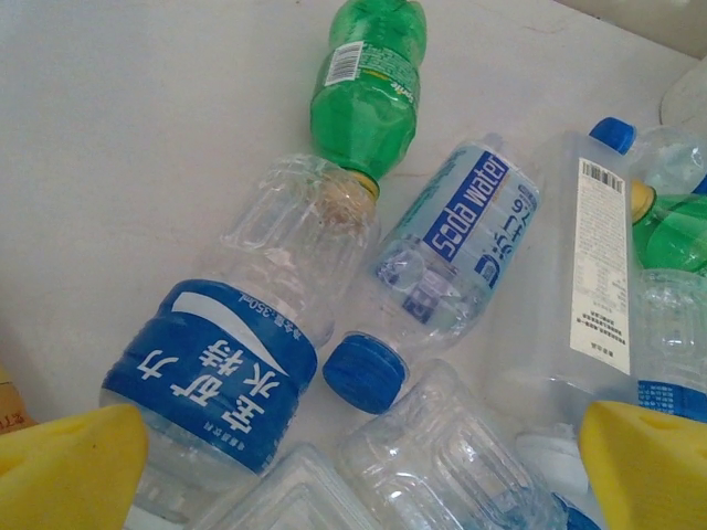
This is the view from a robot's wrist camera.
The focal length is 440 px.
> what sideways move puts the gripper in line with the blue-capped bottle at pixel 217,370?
1.7 inches to the left
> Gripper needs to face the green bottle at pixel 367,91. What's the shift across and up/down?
0.2 inches to the right / 2.2 inches up
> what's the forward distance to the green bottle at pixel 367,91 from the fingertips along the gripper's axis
~6.5 inches
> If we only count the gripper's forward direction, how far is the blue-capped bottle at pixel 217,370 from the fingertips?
~1.4 inches
